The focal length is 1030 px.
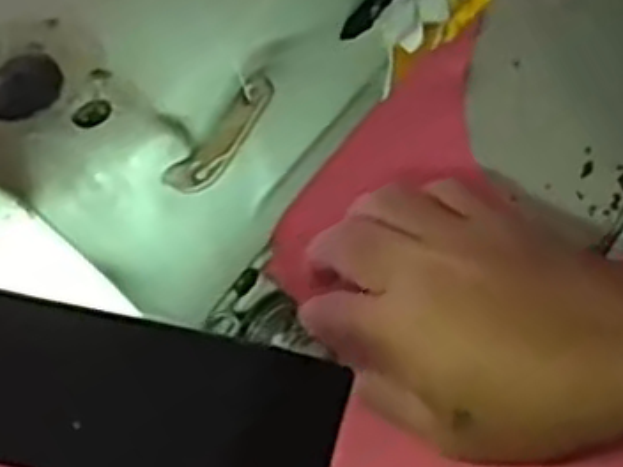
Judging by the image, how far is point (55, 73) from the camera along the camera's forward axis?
0.245 meters

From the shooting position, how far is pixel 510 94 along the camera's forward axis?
472 millimetres

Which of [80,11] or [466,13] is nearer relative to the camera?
[80,11]

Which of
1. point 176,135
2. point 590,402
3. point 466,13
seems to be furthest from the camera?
point 590,402

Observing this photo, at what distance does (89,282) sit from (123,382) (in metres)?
0.060

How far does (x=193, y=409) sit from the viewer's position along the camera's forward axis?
0.151 metres

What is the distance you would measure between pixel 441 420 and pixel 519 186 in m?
0.131

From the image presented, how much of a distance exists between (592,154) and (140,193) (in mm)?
262

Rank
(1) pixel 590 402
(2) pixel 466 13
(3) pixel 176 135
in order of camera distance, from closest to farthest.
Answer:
(3) pixel 176 135 → (2) pixel 466 13 → (1) pixel 590 402

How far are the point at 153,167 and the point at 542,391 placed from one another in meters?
0.164

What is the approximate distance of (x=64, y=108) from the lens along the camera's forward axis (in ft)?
0.793

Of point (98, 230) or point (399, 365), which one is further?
point (399, 365)

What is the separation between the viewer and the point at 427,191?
0.401 metres

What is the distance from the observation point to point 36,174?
23.7 centimetres

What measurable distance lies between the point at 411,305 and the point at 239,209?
0.358ft

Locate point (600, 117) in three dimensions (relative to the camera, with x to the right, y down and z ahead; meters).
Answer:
(0.131, -0.053, 0.455)

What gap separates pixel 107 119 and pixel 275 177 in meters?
0.049

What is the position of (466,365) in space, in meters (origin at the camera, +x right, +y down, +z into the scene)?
(0.052, 0.044, 0.348)

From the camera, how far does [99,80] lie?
24.4 centimetres

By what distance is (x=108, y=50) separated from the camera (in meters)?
0.247

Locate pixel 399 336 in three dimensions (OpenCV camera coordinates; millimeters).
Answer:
(31, 35, 358)

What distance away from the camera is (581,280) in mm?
350

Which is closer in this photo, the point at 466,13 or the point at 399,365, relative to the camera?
the point at 466,13
